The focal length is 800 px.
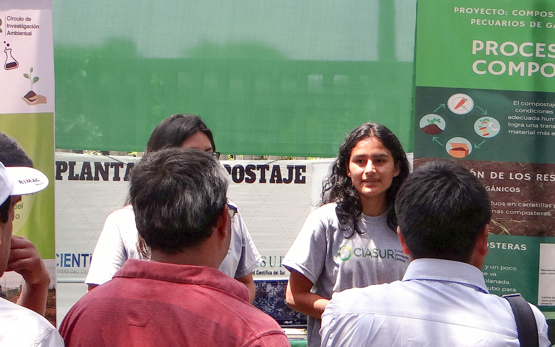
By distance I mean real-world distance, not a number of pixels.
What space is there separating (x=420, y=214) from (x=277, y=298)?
2.40 metres

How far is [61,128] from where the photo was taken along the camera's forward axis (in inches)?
169

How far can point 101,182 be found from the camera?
420 centimetres

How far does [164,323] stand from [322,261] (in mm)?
1534

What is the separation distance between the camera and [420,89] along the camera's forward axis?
3.61 meters

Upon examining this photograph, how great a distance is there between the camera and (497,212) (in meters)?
3.61

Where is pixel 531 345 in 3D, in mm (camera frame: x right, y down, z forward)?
(565, 386, 1716)

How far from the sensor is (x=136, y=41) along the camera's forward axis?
4.33 metres

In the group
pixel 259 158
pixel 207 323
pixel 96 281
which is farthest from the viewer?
pixel 259 158

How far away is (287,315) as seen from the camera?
166 inches

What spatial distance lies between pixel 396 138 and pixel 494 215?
2.42ft

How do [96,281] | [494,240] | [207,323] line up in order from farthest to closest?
1. [494,240]
2. [96,281]
3. [207,323]

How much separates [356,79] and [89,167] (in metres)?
1.44

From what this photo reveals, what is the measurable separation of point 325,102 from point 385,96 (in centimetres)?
32

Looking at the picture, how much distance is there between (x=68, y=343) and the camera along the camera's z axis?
175cm

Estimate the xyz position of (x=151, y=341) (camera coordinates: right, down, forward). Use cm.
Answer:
(-25, 34, 164)

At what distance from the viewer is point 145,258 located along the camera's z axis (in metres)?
2.74

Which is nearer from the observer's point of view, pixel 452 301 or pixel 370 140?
pixel 452 301

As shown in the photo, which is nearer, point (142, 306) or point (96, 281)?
point (142, 306)

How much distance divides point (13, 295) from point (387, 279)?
137cm

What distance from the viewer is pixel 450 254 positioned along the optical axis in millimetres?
1876

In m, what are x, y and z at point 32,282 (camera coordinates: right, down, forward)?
(-0.77, 0.35, 2.66)
